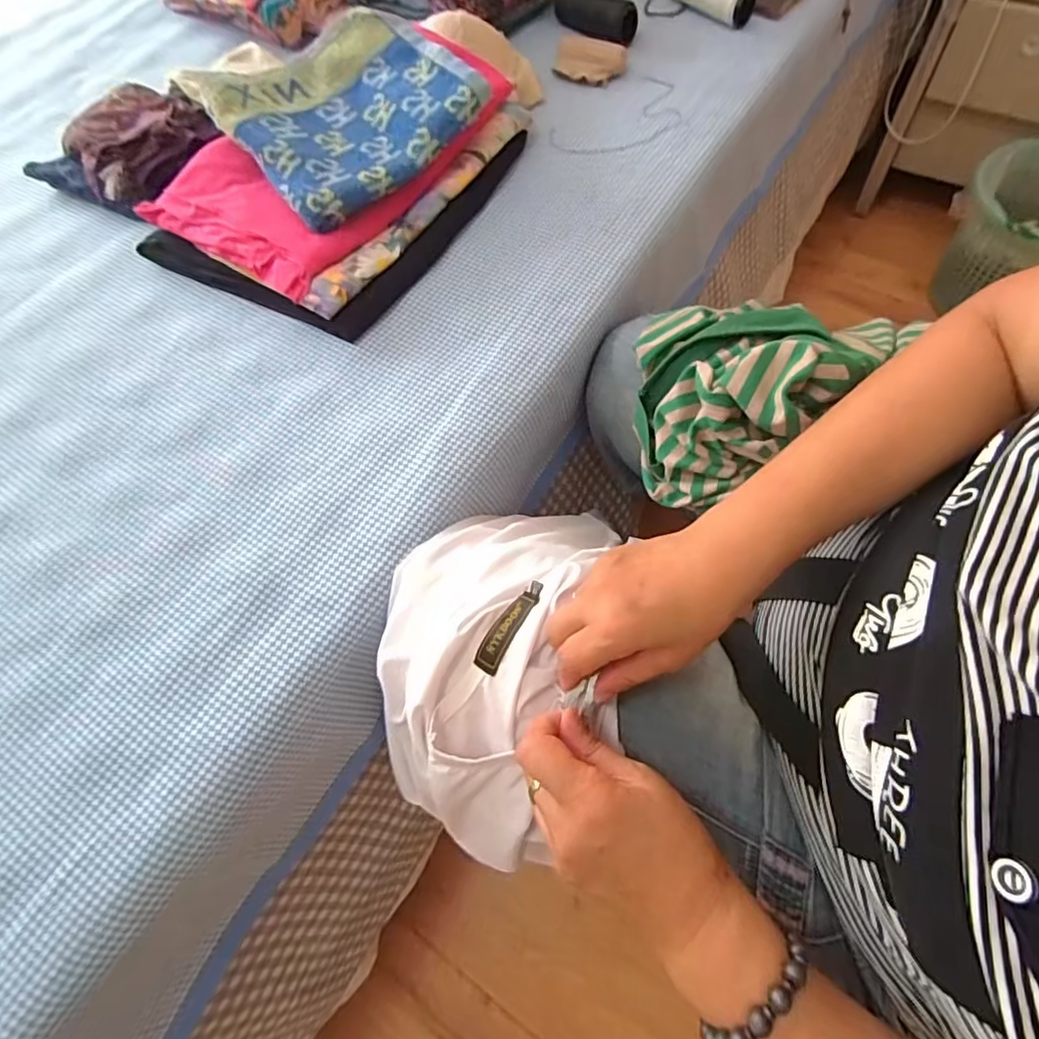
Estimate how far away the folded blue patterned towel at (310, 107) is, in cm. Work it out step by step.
Edges: (180, 70), (331, 230)
True size ≈ 20.7 cm
Size in the image = sqrt((331 - 180)^2 + (230 - 70)^2) = 220 px
Focal length ≈ 550 px
Depth = focal length * true size / size in the image = 550 * 20.7 / 220 = 51.8 cm
